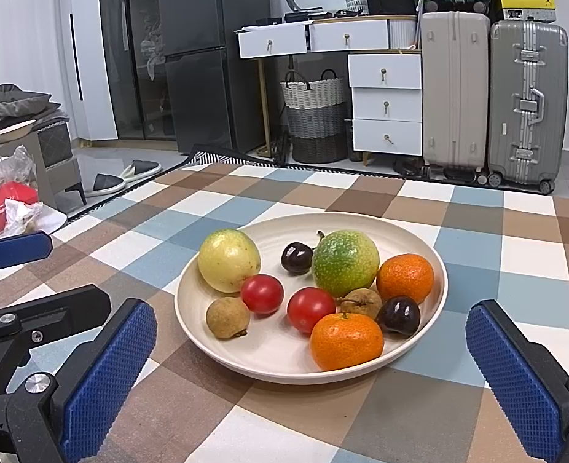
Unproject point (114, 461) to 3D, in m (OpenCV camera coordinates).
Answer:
(-0.096, 0.129, 0.167)

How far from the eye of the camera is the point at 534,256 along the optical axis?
28.7 cm

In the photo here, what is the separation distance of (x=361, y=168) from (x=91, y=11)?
8.255 feet

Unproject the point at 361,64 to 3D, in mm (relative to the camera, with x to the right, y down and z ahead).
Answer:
(344, -754, 1563)

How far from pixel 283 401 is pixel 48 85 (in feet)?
12.009

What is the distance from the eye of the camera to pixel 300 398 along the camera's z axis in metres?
0.204

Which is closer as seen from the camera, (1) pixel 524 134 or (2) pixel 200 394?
(2) pixel 200 394

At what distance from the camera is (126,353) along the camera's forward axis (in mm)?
85

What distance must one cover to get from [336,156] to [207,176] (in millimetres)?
1452

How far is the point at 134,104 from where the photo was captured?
260.6 centimetres

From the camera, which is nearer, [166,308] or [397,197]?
[166,308]

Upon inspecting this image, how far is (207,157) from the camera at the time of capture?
7.214ft

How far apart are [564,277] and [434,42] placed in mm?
1427

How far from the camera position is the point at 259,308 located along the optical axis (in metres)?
0.256

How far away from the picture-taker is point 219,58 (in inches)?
75.77

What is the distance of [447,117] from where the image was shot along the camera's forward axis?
1480 mm

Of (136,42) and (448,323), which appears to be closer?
(448,323)
